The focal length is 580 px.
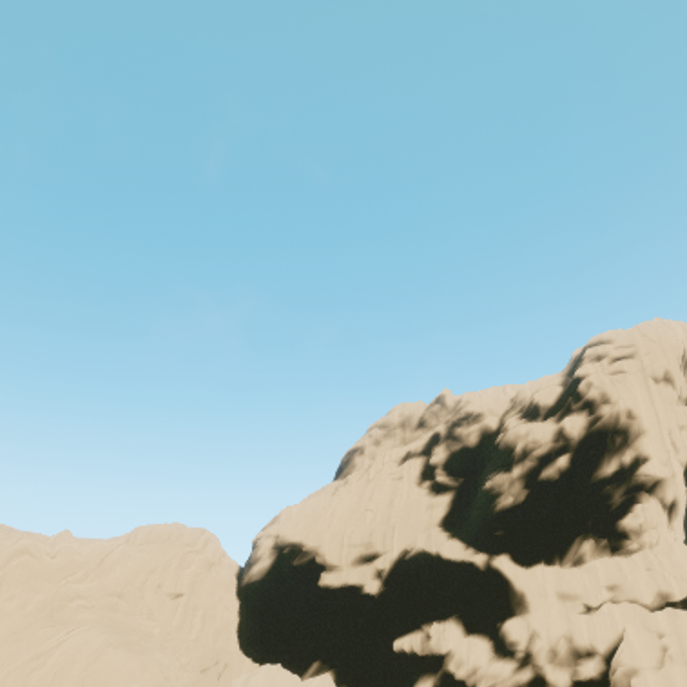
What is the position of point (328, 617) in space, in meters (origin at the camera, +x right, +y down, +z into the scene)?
(-1.15, 21.81, 42.98)

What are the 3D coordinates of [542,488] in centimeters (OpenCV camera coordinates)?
(1320, 995, 3808)

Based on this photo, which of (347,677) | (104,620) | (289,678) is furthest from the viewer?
(347,677)

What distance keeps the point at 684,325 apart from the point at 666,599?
2235cm

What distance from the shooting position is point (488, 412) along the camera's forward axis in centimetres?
4957

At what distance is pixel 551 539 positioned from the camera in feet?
122

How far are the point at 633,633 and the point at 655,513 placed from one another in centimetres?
908

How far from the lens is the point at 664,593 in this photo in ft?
102

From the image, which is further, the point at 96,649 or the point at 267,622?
the point at 267,622

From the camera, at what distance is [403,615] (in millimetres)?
39743

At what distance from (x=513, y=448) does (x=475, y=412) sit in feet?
30.4

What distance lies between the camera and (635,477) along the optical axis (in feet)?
120

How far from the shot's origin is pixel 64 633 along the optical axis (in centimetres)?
3122

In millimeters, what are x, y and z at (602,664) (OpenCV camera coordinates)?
(13463, 16826, 28544)

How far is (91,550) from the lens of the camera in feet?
142

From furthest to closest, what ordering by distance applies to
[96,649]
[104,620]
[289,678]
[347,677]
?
1. [347,677]
2. [104,620]
3. [289,678]
4. [96,649]

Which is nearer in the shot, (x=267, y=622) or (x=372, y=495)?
(x=267, y=622)

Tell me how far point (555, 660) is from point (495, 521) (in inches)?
413

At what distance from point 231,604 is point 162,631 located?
682 cm

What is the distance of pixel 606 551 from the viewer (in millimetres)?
35030

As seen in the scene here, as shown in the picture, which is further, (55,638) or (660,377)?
(660,377)

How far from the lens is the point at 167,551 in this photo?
47009mm

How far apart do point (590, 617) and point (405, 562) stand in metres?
13.8
